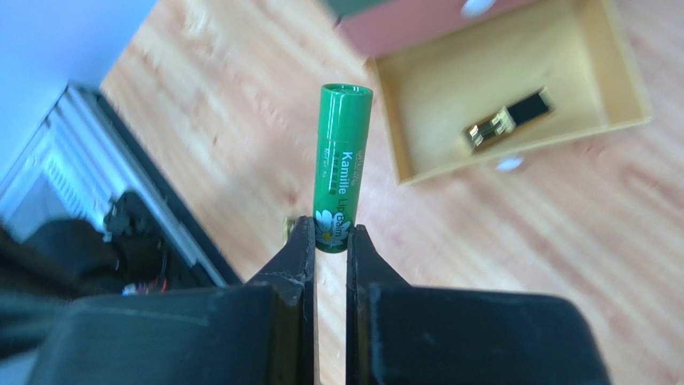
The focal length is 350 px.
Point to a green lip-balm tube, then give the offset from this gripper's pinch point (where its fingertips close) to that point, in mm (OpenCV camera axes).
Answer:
(343, 172), offset (3, -24, -24)

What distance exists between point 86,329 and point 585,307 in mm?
369

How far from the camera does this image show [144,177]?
1.553 feet

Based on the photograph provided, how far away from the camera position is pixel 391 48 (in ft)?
0.907

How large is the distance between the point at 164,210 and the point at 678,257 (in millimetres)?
542

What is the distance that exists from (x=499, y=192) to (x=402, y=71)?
6.13 inches

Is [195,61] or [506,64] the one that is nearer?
[506,64]

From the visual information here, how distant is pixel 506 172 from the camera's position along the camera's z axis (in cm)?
32.3

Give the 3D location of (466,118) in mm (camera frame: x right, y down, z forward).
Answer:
(126, -71, 337)

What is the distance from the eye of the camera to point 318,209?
13.4 centimetres

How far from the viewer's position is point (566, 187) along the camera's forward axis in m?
0.306

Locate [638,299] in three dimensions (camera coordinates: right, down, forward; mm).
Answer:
(253, 91, 286)

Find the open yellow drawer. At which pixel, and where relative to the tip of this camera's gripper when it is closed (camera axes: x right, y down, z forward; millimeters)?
(580, 135), offset (200, -63, 130)

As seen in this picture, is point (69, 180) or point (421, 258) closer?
point (421, 258)

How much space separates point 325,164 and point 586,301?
0.985 ft

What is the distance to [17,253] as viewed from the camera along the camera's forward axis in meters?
0.209

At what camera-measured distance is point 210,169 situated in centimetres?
43.7

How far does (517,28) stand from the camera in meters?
0.324

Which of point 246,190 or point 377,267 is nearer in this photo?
point 377,267
